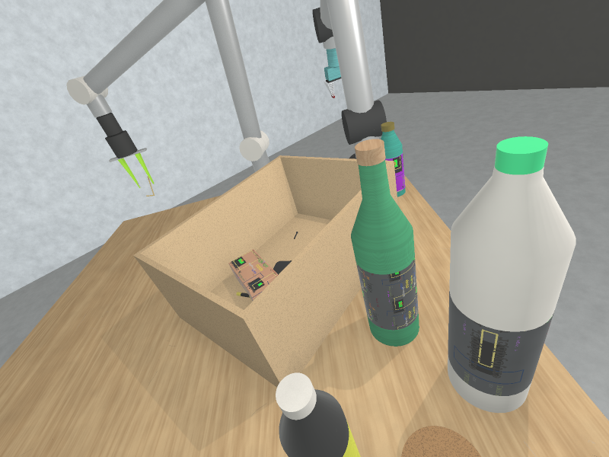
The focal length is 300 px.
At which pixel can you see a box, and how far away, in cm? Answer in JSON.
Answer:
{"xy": [253, 273], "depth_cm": 58.6}

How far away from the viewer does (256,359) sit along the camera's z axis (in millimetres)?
416

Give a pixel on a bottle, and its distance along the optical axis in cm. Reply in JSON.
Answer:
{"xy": [312, 421], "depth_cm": 23.6}

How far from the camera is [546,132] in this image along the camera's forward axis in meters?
2.233

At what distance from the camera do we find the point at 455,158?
7.418 ft

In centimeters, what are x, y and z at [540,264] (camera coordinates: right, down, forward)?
(17.4, 2.7, 22.0)

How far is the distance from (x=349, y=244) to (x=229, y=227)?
292 mm

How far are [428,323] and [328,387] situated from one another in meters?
0.181

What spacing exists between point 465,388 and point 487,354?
0.292 ft

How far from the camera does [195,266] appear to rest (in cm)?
61.1

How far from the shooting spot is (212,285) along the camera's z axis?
2.142 feet

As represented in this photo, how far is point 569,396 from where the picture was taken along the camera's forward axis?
34.5 centimetres

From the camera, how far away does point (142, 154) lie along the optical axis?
2574 millimetres

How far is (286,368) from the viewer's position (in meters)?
0.419

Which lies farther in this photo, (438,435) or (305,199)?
(305,199)

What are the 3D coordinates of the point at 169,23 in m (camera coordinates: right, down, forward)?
(-0.308, -0.467, 0.682)

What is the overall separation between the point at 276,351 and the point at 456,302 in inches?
9.04

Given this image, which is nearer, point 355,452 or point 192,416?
point 355,452

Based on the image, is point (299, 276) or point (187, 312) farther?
point (187, 312)
